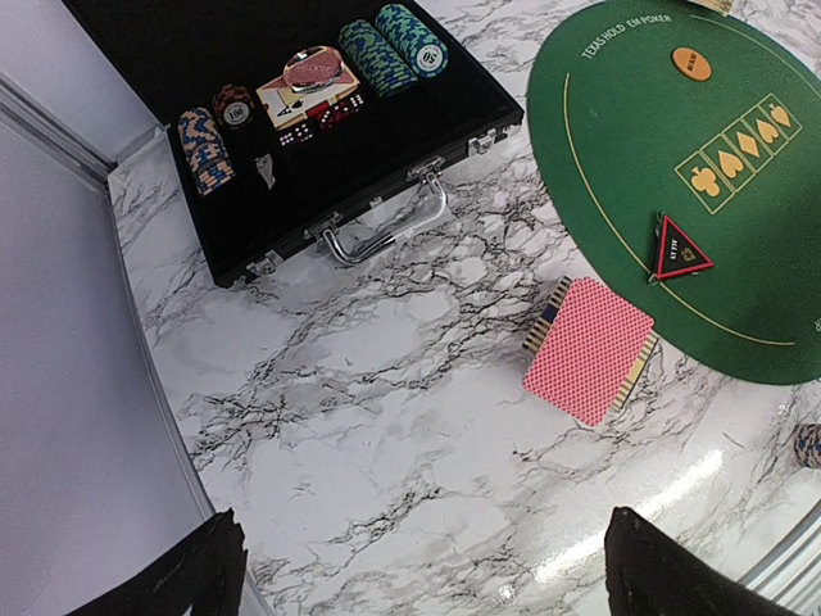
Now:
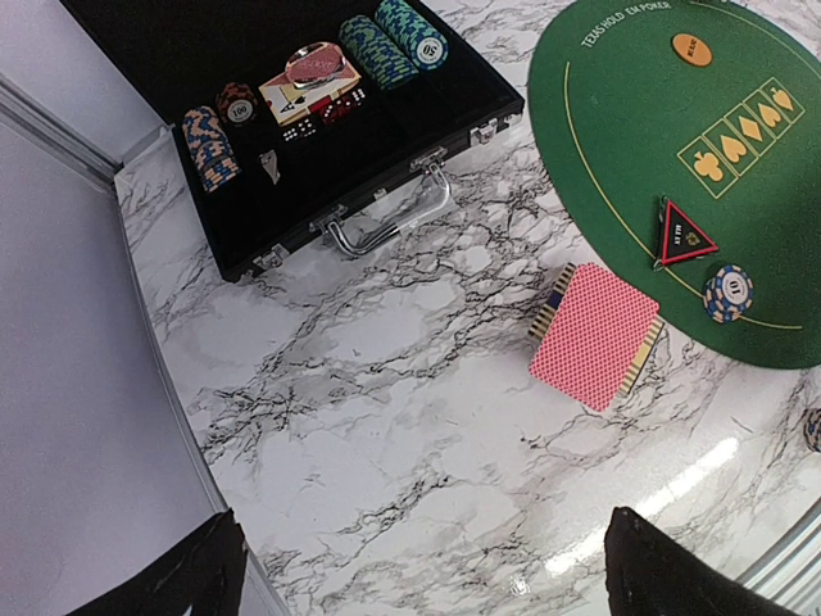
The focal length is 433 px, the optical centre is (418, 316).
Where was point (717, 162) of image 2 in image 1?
[714, 177]
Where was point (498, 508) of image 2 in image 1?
[489, 521]
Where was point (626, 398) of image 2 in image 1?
[619, 413]
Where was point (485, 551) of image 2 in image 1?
[475, 562]
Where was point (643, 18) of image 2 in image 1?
[644, 31]
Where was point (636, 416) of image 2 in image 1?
[628, 430]
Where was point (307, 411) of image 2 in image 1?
[298, 420]
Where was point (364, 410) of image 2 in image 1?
[356, 420]
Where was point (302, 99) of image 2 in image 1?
[299, 103]
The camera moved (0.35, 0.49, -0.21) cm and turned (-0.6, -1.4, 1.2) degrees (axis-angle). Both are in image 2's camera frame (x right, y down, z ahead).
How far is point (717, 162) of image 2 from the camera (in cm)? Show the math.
In image 1: (714, 177)
Lens distortion: too large to triangulate
Depth ≈ 32.9 cm
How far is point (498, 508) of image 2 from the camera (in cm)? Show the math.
In image 1: (489, 521)
Lens distortion: too large to triangulate
Depth ≈ 30.3 cm
